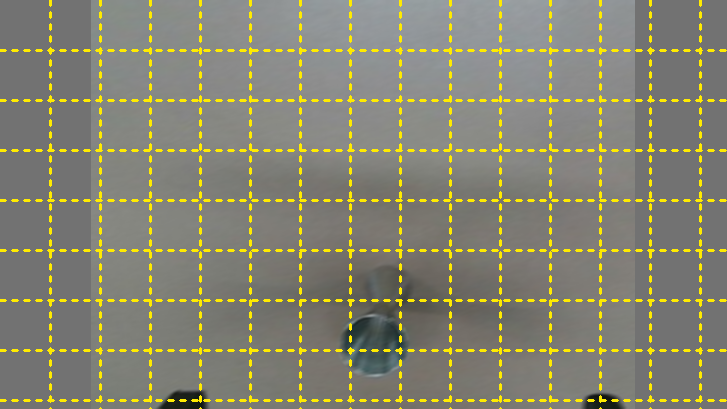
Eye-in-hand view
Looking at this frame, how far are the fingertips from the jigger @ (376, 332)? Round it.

30 centimeters

